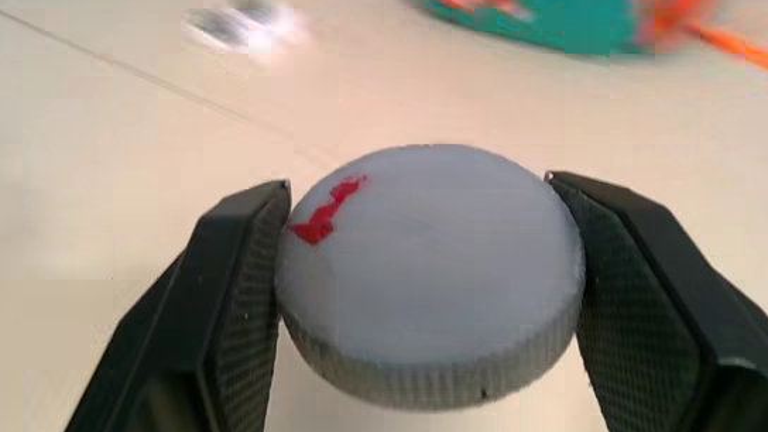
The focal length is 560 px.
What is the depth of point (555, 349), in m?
0.074
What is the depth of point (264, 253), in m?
0.080
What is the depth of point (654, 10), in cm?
42.8
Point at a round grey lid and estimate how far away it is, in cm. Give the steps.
Position in the image: (429, 264)
Opposite edges: (276, 277), (582, 277)
Size in pixels = 582 - 276 = 306 px
Real size ≈ 4.4 cm
Distance = focal length · real size / size in pixels = 560 · 4.4 / 306 = 8.1 cm
